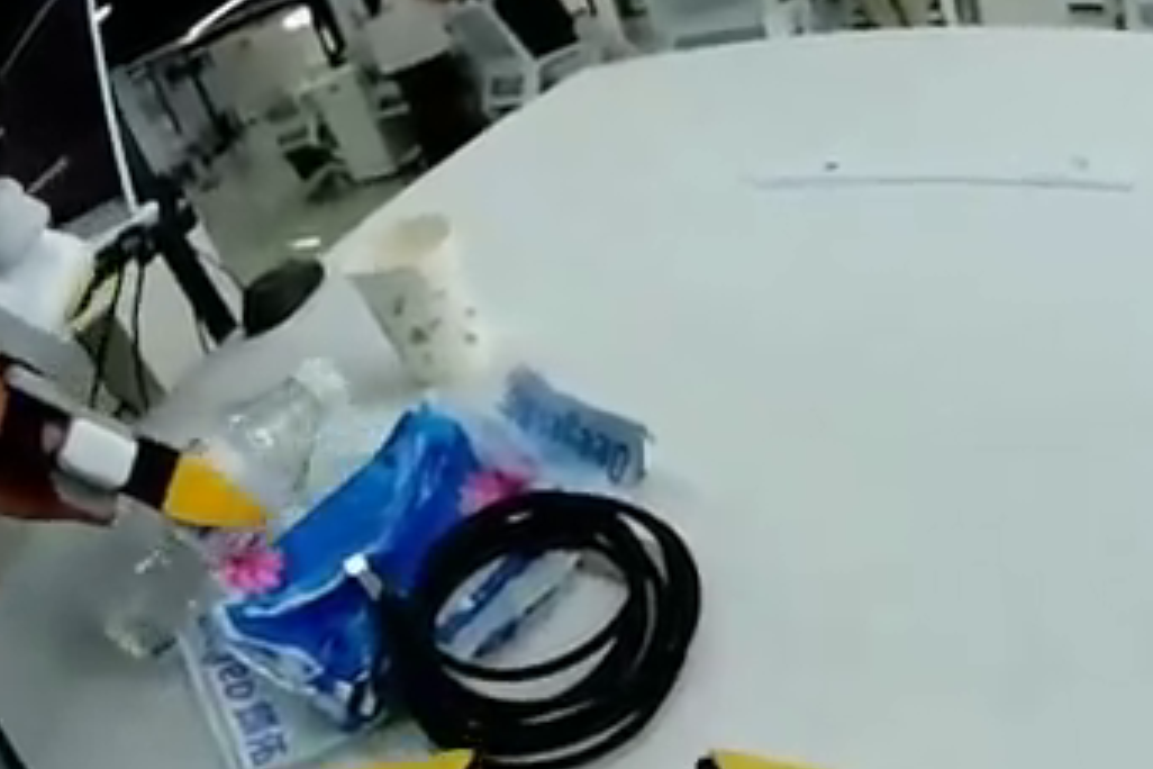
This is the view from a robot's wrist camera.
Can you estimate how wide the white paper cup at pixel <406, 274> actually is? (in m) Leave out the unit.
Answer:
0.055
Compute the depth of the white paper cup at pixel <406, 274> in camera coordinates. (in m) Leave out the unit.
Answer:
0.361
